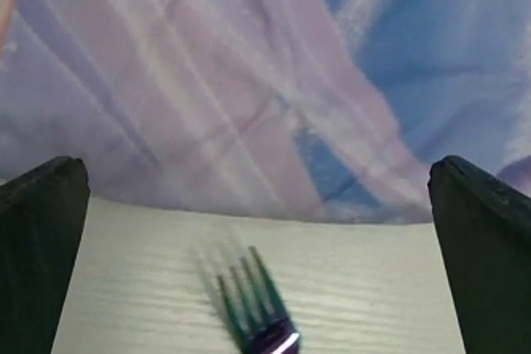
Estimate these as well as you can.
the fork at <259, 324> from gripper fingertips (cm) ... 11.4
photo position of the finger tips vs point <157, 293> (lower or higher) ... higher
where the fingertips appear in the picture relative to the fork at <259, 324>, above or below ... above
